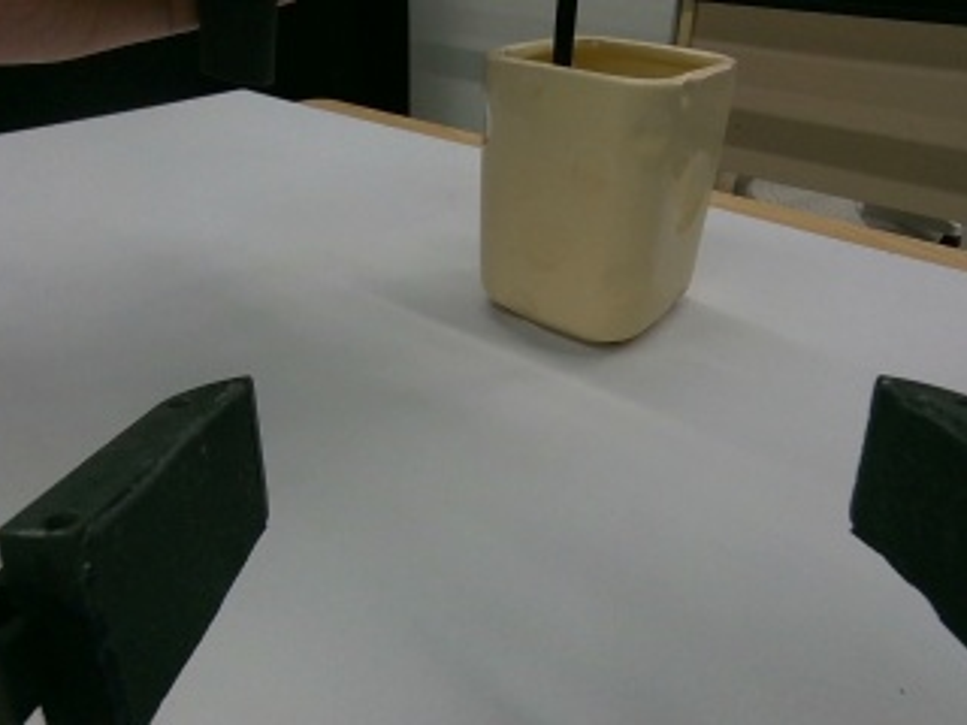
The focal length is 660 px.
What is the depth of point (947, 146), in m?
1.210
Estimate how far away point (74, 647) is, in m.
0.060
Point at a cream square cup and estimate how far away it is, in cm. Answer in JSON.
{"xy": [605, 128], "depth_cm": 22.6}
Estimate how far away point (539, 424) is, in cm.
23.7
